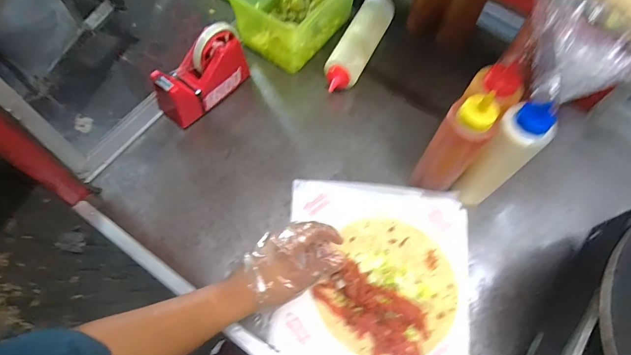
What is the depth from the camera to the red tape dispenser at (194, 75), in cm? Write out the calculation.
Edge pixels: (160, 108), (240, 41)
Real size across the view ≈ 16.7 cm
Size in pixels = √((240 - 160)² + (108 - 41)²) = 104 px
Focal length ≈ 360 px
Depth = focal length · real size / size in pixels = 360 · 16.7 / 104 = 57.8 cm
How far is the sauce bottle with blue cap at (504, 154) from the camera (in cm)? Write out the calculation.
Edge pixels: (454, 191), (551, 103)
Real size across the view ≈ 17.4 cm
Size in pixels = √((551 - 454)² + (191 - 103)²) = 131 px
Depth = focal length · real size / size in pixels = 360 · 17.4 / 131 = 47.8 cm
